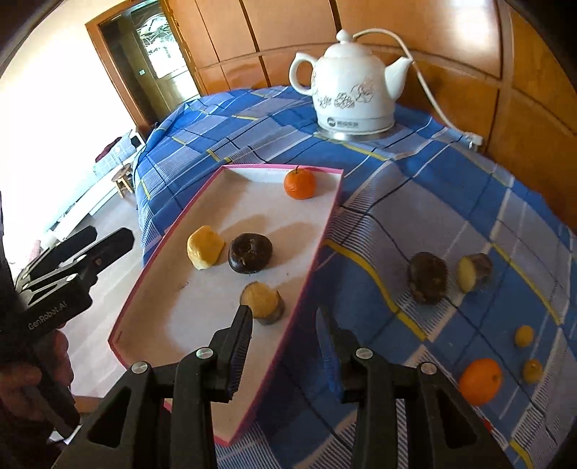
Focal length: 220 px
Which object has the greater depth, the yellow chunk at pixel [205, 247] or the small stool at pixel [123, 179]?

The small stool.

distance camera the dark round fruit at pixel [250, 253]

About 0.214 m.

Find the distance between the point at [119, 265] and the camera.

About 1.159 m.

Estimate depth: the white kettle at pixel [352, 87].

About 0.258 m.

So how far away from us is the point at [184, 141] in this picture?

About 0.541 m.

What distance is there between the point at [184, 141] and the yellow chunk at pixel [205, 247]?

About 0.484 m.

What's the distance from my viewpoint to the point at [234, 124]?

About 0.506 m.

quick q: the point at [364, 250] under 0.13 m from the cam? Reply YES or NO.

NO.

